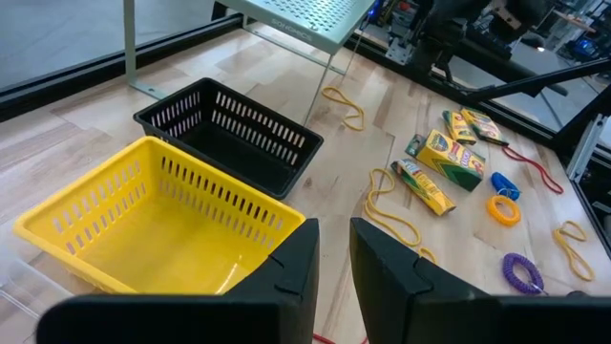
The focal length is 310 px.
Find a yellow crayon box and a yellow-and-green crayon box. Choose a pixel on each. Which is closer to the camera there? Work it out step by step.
Yellow crayon box: at (412, 176), depth ~ 41.0 cm
Yellow-and-green crayon box: at (437, 151), depth ~ 46.3 cm
Depths: 41.0 < 46.3
Answer: yellow crayon box
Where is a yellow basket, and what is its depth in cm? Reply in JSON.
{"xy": [158, 225], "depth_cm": 26.1}
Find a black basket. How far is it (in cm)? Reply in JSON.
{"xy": [206, 119], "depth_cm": 36.1}
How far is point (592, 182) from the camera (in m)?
0.697
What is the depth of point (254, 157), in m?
0.355
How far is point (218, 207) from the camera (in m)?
0.262
